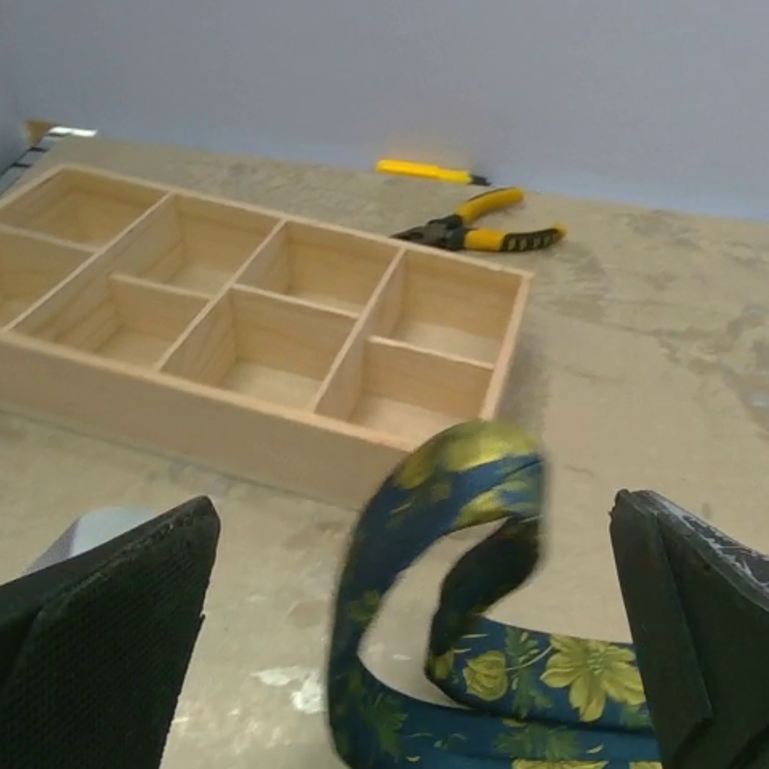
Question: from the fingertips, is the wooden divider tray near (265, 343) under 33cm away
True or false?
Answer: True.

